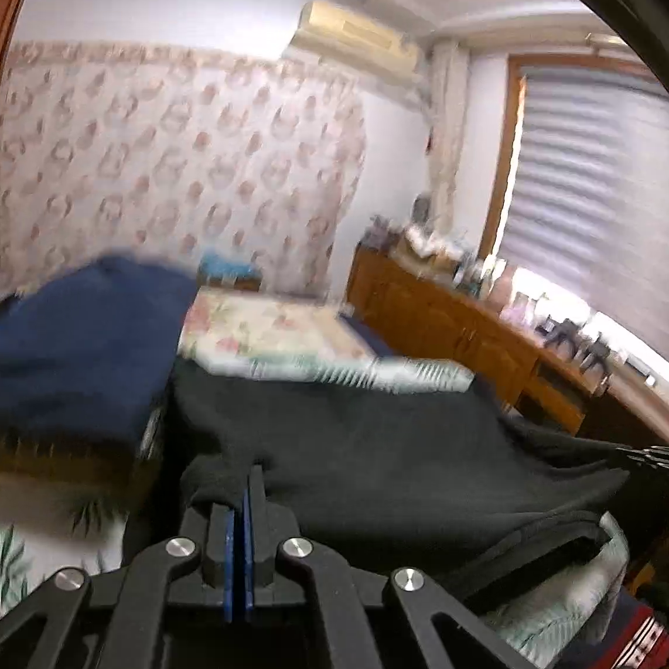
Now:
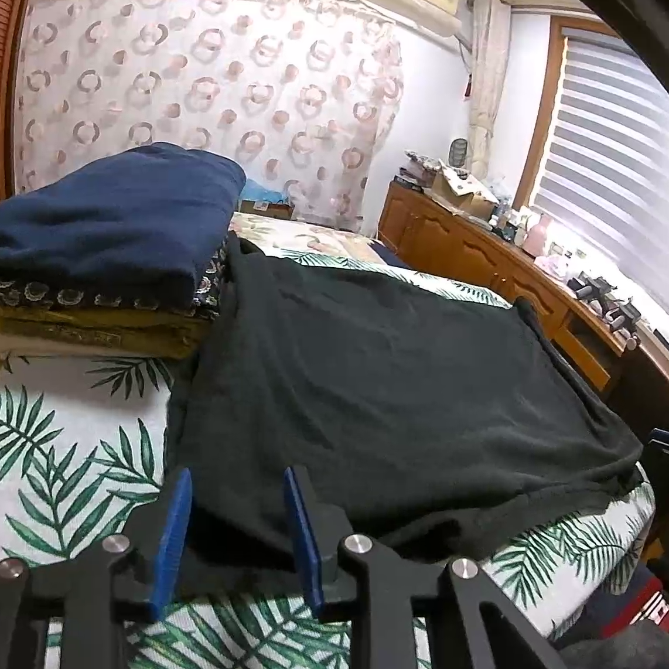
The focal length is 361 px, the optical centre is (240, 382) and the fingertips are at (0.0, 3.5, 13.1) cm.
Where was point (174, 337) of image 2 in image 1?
[123, 482]
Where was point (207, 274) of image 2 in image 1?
[147, 427]
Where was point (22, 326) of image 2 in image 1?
out of view
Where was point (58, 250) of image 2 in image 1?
[12, 408]
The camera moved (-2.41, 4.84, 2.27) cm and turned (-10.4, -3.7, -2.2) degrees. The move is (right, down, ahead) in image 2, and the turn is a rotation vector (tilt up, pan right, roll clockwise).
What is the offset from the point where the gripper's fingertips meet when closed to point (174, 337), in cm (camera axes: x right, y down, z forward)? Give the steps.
Same point in image 1: (123, 482)
Lens distortion: too large to triangulate
Depth ≈ 22.5 cm
Right of the camera = (x − centre x) × depth / focal length = (174 − 240) × 22.5 / 361 = -4.1 cm
Down from the camera = (y − centre y) × depth / focal length = (337 − 382) × 22.5 / 361 = -2.8 cm
Offset = (right, down, depth) − fingertips = (-4.1, -2.8, 22.5) − (0.0, 3.5, 13.1) = (-4.1, -6.3, 9.4) cm
If I closed now, would that point be between the fingertips? no
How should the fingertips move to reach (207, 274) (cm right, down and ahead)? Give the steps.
Same point in image 1: (147, 427)
Lens distortion: small
Corrected for the turn = (147, 427) rotated by (10.4, 3.7, 2.2) degrees = (172, 358)
Shift in y = 358 − 274 = 84 px
Pixels from centre = 358 − 382 = -24 px
Depth = (focal length × move down − pixels from centre × move ahead) / shift = (361 × 4.84 − (-24) × 2.27) / 84 = (1747.24 − (-54.48)) / 84 = 1801.72 / 84 = 21.4 cm
Right of the camera ≈ -2.1 cm
Down from the camera ≈ -6.6 cm
Offset = (right, down, depth) − fingertips = (-2.1, -6.6, 21.4) − (0.0, 3.5, 13.1) = (-2.1, -10.1, 8.3) cm
If I closed now, would that point be between the fingertips? no
